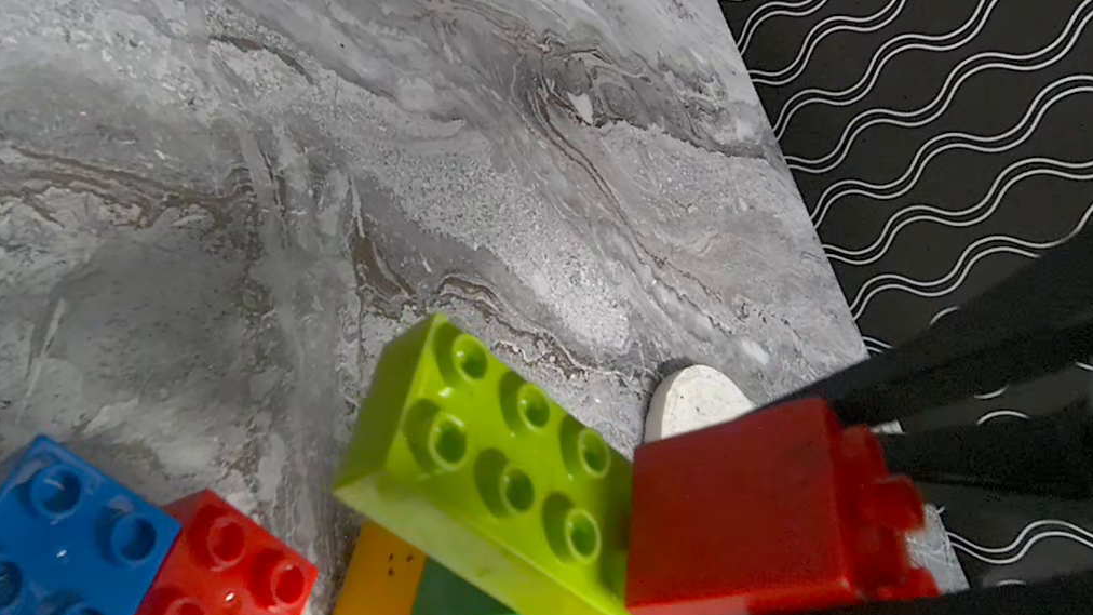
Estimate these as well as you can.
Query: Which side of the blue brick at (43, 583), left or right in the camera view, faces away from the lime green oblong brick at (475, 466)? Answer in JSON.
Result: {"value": "left"}
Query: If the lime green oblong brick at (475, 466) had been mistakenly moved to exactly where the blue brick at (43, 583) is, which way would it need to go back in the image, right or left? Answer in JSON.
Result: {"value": "right"}
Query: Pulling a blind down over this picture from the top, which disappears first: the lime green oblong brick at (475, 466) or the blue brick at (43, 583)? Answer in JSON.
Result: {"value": "the lime green oblong brick"}
